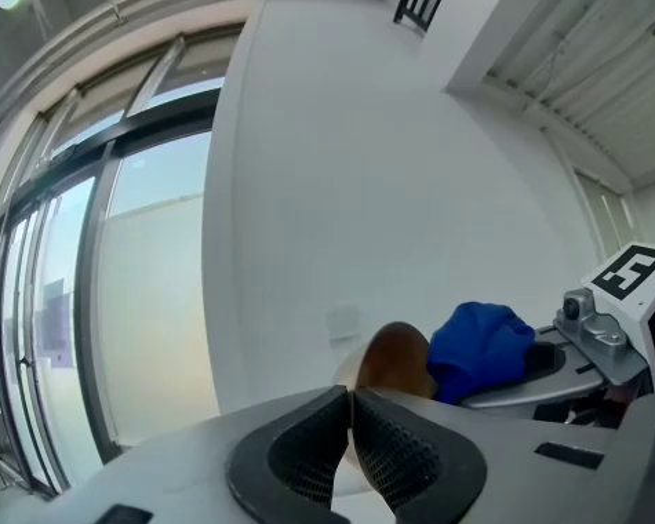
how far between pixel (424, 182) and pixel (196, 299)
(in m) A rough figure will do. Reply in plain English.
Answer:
The direct distance between pixel (424, 182) and pixel (196, 299) works out to 1.07 m.
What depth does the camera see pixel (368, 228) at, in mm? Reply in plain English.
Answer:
The distance between the lens and pixel (368, 228) is 648 mm.
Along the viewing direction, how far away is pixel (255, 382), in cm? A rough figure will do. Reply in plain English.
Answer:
The camera sees pixel (255, 382) at a depth of 50 cm.
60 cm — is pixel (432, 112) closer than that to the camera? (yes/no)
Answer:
no
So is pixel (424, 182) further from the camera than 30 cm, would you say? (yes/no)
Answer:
yes
